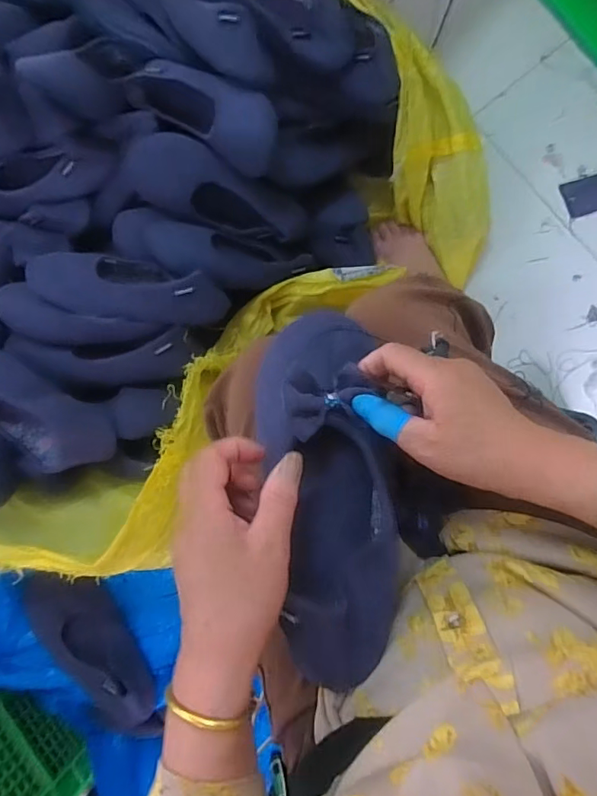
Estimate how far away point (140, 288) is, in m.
0.620
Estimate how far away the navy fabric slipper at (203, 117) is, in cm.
66.7
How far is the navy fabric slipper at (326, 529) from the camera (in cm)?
34.1
